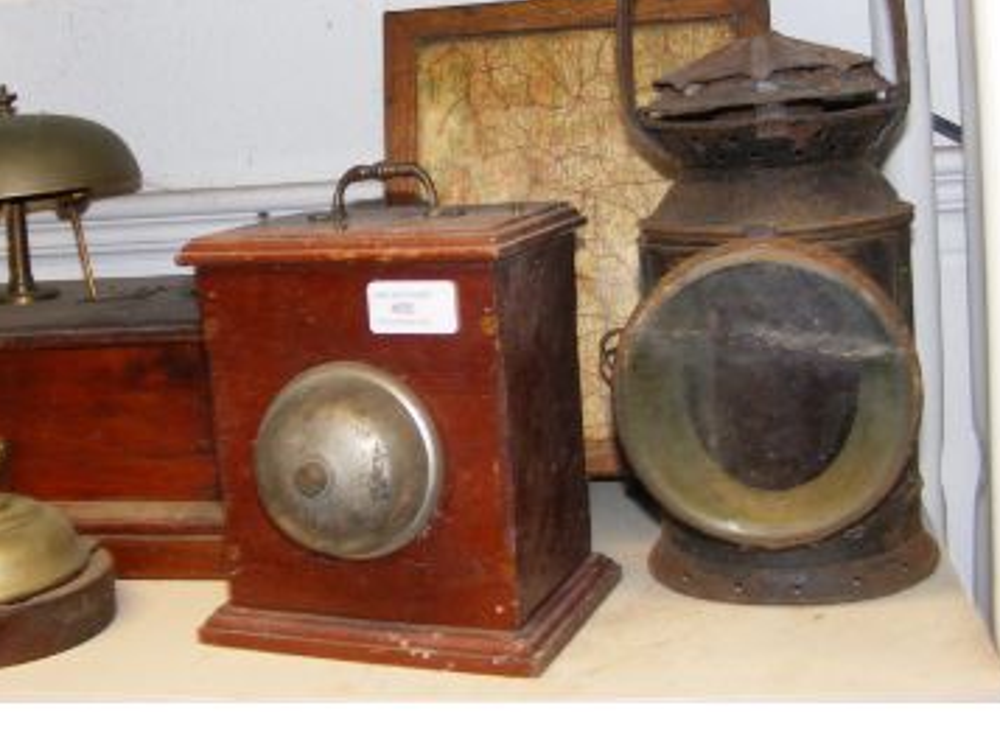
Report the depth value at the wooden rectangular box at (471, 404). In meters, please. around 1.092 m
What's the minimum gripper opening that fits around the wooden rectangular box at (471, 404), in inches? around 6.7 in
